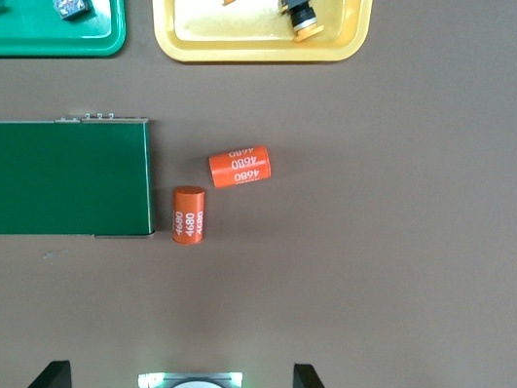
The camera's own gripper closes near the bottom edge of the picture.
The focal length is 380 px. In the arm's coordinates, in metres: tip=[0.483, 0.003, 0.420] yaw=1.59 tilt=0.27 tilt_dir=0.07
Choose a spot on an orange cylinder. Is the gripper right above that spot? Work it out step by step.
Orange cylinder: at (187, 226)
Going straight down, the gripper lands at: (195, 168)
Offset right in the image ≈ -0.014 m
Offset up in the image ≈ -0.078 m
Image right, in the arm's axes = (cos(yaw), sin(yaw)) = (cos(1.59), sin(1.59)) = (-0.019, 1.000)
Image up, in the arm's axes = (-sin(yaw), cos(yaw)) = (-1.000, -0.019)
Move = offset right × image right + offset up × image up = -0.014 × (-0.019, 1.000) + (-0.078) × (-1.000, -0.019) = (0.078, -0.013) m
New position = tip + move = (0.483, 0.003) + (0.078, -0.013) = (0.561, -0.010) m
Length of the move = √(0.078² + (-0.013)²) = 0.079 m
Lined up (within 0.02 m)? 0.079 ≥ 0.02, so no
